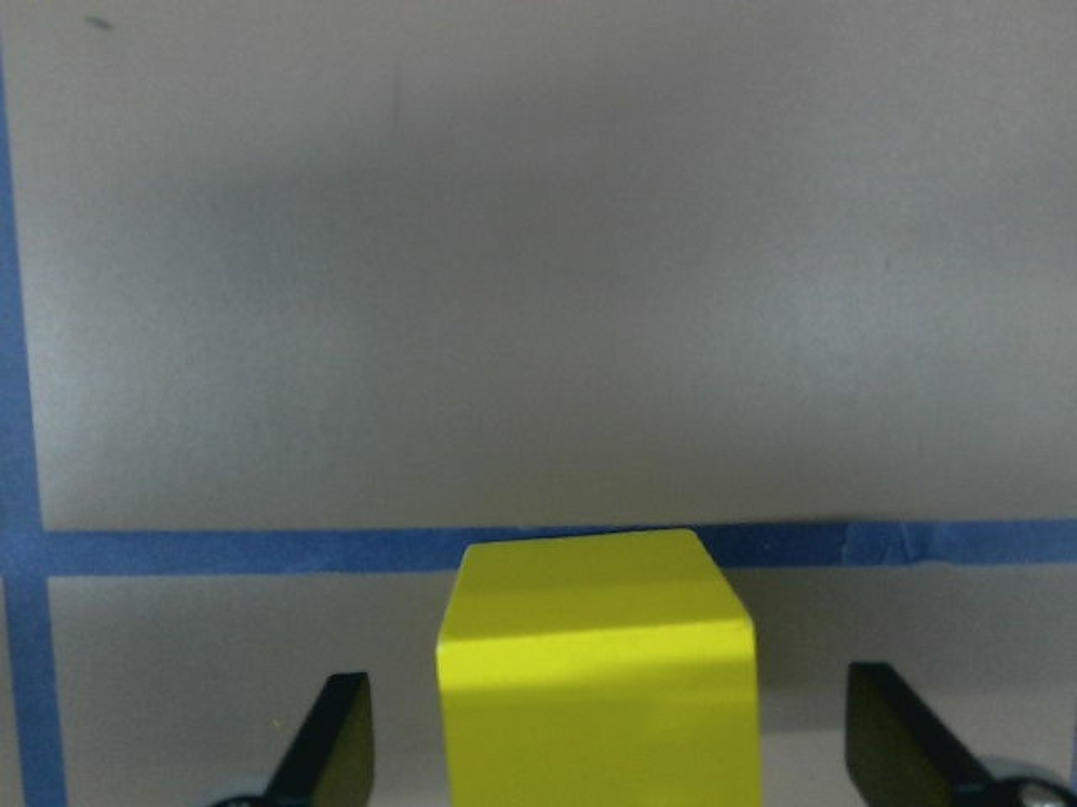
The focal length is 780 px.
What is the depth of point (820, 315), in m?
0.166
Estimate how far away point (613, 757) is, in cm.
12.0
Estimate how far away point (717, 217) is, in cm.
16.4
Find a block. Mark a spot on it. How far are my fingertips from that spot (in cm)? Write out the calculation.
Where the fingertips would meet: pixel (603, 686), depth ≈ 16.0 cm
Block: pixel (596, 656), depth ≈ 11.8 cm
Ahead = object depth - fingertip depth = 11.8 - 16.0 = -4.2 cm
Right of the fingertips ≈ -0.4 cm
Down from the fingertips ≈ -2.0 cm
Total distance = √(ahead² + right² + down²) = √((-4.2)² + (-0.4)² + (-2.0)²) = 4.7 cm
